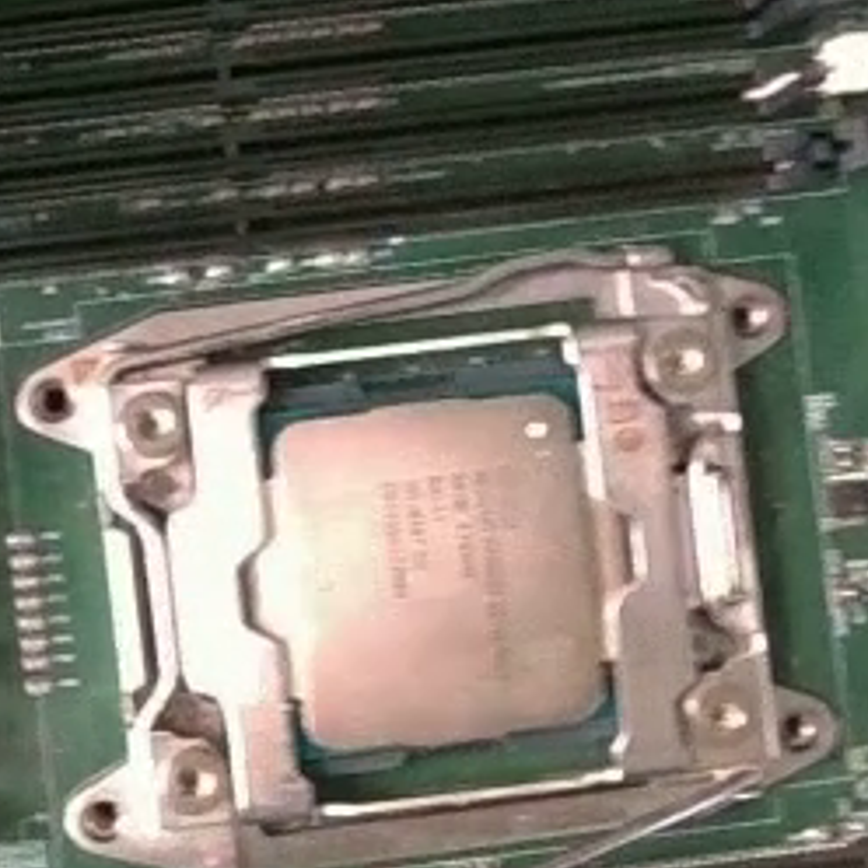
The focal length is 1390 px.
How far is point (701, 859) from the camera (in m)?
0.184
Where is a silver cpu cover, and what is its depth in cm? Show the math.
Pixel: (407, 579)
Edge pixels: (125, 603), (750, 524)
Apparent size = √((750 - 125)² + (603 - 524)²) = 630 px
Real size ≈ 8.2 cm
Depth = focal length · real size / apparent size = 1390 · 8.2 / 630 = 18.1 cm
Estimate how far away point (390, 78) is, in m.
0.184
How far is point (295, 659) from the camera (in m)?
0.177
